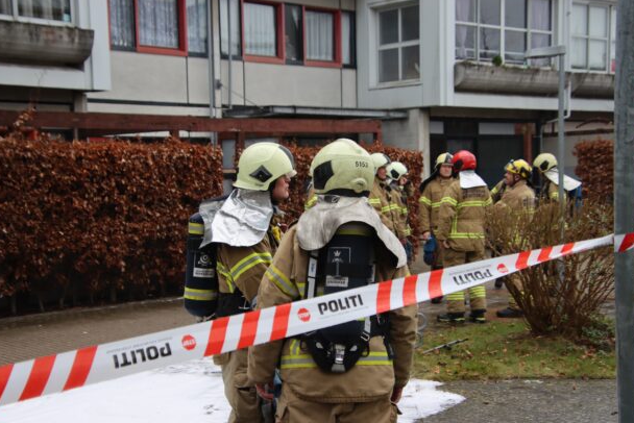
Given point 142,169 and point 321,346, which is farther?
point 142,169

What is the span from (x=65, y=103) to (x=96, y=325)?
652 centimetres

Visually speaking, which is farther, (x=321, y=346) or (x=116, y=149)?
(x=116, y=149)

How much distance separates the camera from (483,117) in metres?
20.7

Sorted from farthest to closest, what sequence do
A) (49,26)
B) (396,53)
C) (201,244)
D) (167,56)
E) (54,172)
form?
(396,53)
(167,56)
(49,26)
(54,172)
(201,244)

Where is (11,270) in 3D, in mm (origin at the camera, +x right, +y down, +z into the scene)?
(-3687, 712, 8735)

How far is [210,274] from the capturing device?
4.00 meters

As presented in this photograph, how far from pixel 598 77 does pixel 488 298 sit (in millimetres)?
13403

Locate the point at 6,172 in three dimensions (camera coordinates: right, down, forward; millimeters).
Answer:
(-3649, -460, 8501)

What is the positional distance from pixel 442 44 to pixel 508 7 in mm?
3209

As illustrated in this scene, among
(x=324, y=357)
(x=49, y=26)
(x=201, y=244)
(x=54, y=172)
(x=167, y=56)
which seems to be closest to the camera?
(x=324, y=357)

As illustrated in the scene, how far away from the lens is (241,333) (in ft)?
10.2

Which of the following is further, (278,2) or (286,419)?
(278,2)

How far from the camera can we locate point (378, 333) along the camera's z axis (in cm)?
317

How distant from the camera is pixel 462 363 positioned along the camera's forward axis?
6.60 meters

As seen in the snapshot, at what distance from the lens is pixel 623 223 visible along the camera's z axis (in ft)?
11.6

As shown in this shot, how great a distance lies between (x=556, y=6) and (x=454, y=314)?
15.3 metres

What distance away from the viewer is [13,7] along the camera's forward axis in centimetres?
1268

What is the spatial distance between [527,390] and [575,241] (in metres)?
1.62

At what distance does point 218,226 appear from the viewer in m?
3.83

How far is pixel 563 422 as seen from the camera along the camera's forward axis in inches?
202

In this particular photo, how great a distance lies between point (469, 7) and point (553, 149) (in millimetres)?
5655

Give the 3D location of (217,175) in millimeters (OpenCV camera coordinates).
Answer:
(-1446, -522, 10466)
